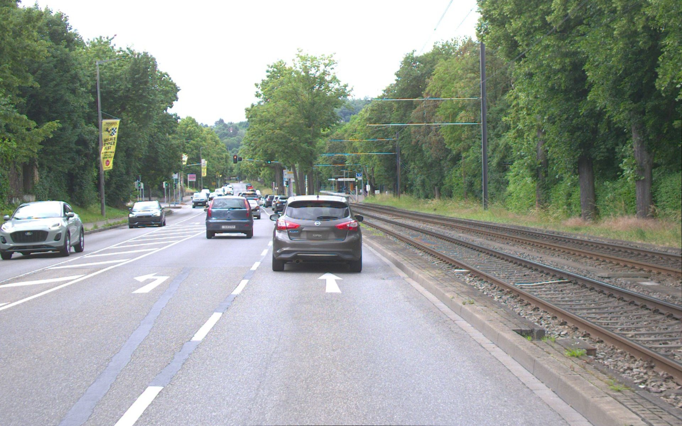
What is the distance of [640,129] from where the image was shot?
1817 inches

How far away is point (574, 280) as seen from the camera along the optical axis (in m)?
22.2

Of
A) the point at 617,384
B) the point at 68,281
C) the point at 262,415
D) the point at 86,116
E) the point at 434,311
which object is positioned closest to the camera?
the point at 262,415

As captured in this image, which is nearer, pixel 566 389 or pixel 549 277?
pixel 566 389

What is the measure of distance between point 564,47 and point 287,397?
130ft

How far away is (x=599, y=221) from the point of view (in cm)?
4837

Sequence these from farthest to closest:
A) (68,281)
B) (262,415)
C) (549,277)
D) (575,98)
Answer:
(575,98), (549,277), (68,281), (262,415)

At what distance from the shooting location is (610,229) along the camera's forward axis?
42177 mm

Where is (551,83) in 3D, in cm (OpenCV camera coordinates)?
(859, -502, 4914)

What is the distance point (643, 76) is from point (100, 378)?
32.3m

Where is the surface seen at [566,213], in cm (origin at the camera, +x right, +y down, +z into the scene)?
(1022, 23, 5473)

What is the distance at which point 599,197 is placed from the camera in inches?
1926

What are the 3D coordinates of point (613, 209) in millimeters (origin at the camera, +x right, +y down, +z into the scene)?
(10931, 44, 48445)

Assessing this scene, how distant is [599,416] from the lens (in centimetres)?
805

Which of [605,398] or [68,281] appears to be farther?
[68,281]

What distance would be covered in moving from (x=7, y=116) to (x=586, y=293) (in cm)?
2858

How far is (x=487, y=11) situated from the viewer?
5677 cm

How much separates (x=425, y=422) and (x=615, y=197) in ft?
135

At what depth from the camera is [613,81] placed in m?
40.9

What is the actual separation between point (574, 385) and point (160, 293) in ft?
35.5

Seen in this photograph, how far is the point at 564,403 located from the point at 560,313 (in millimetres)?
7538

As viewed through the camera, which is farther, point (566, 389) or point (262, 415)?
point (566, 389)

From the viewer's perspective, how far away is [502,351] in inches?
467
